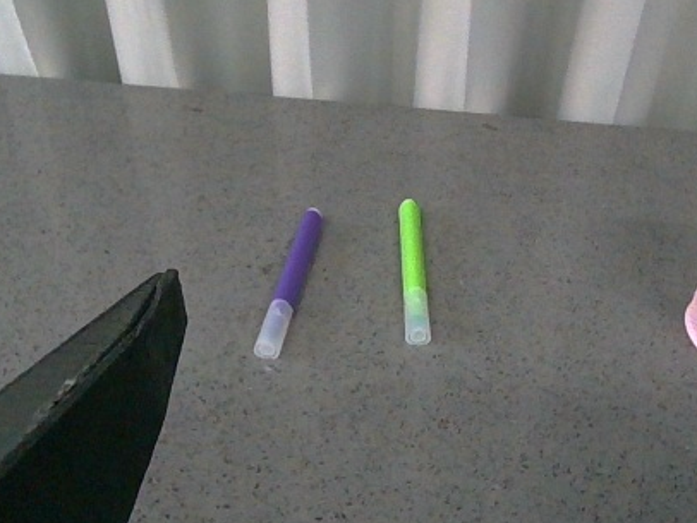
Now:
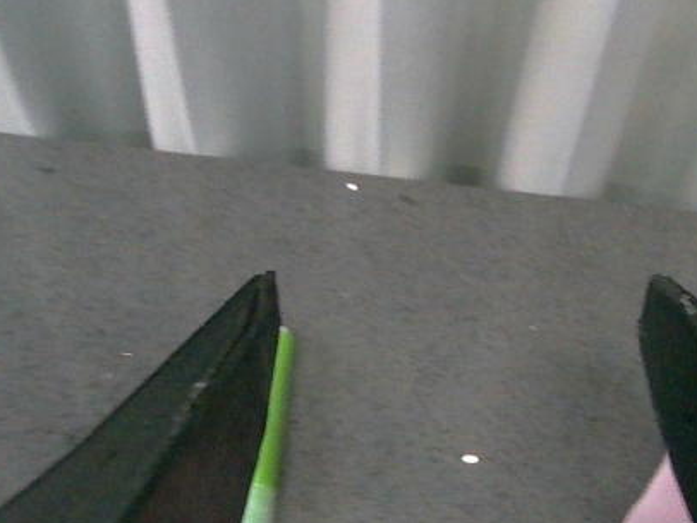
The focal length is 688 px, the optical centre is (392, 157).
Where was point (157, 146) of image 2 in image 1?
[280, 89]
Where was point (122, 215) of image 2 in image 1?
[265, 137]
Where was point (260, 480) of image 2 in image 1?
[413, 285]
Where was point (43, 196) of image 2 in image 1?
[199, 126]
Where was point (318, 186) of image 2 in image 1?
[416, 118]
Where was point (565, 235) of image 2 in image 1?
[620, 150]
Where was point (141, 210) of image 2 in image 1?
[279, 134]
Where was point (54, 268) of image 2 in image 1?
[222, 171]
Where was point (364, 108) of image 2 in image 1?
[454, 51]
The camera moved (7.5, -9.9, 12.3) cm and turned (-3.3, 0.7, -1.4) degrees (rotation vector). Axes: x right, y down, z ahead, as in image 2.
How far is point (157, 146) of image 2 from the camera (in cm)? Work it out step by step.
Same point in image 1: (280, 89)
Lens distortion: small
Without the rotation = (280, 89) rotated by (3.3, -0.7, 1.4) degrees = (273, 46)
Disparity in x = 273 − 157 = 116 px
Pixels from centre = 273 − 392 = -119 px
Depth = (focal length × move right − pixels from centre × move ahead) / disparity = (688 × 7.5 − (-119) × 12.3) / 116 = (5160 − (-1463.7)) / 116 = 6623.7 / 116 = 57.1 cm
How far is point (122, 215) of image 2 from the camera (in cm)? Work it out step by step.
Same point in image 1: (265, 137)
Lens distortion: small
Without the rotation = (265, 137) rotated by (3.3, -0.7, 1.4) degrees = (257, 94)
Disparity in x = 257 − 122 = 135 px
Pixels from centre = 257 − 392 = -135 px
Depth = (focal length × move right − pixels from centre × move ahead) / disparity = (688 × 7.5 − (-135) × 12.3) / 135 = (5160 − (-1660.5)) / 135 = 6820.5 / 135 = 50.5 cm
